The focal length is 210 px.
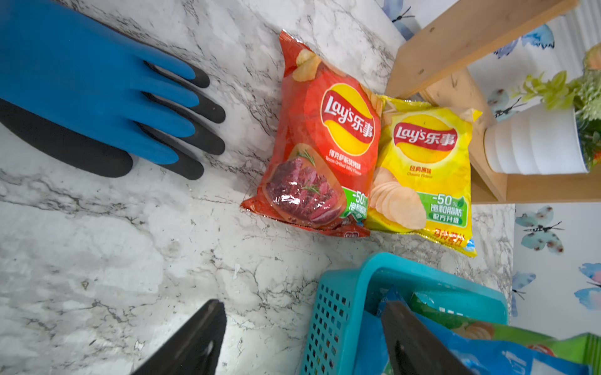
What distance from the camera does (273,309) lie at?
0.806ft

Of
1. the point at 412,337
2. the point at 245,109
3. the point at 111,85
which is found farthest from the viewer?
the point at 245,109

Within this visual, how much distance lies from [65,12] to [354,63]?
0.333m

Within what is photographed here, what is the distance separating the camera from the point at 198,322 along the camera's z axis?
78mm

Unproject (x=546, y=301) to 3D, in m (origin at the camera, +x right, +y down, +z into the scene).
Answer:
(0.720, 0.304, 0.620)

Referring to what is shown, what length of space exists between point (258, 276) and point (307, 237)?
7.6cm

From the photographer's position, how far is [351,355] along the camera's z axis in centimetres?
16.4

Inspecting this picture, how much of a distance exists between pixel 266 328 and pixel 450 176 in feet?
0.915

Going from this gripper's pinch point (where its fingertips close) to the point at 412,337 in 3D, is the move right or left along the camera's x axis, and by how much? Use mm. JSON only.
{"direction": "right", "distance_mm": 37}

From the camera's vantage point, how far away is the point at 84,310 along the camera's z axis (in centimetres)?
16.7

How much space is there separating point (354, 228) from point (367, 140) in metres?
0.104

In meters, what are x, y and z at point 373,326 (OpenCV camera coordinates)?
(0.057, 0.102, 0.170)

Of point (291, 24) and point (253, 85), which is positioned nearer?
point (253, 85)

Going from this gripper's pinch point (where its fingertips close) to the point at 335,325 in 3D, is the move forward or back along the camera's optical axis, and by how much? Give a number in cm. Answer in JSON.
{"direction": "forward", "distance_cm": 11.0}

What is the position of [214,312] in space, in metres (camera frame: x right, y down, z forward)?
(-0.038, 0.049, 0.090)

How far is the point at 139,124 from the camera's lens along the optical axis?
0.182 metres

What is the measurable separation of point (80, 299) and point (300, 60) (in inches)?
11.18

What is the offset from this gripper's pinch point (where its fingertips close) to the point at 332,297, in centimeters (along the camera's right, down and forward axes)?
(3.1, 5.8, 13.3)

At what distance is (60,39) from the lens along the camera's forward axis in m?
0.155

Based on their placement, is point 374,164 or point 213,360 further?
point 374,164

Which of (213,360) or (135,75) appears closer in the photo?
(213,360)

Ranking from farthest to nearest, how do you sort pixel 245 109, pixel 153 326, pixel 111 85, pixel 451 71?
pixel 451 71 > pixel 245 109 > pixel 153 326 > pixel 111 85

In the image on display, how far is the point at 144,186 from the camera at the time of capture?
0.193 meters

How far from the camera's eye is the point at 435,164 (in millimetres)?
265

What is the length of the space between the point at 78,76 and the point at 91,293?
15.9 centimetres

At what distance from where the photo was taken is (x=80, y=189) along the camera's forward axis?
0.562 feet

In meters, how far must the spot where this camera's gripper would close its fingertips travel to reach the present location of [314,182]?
0.128
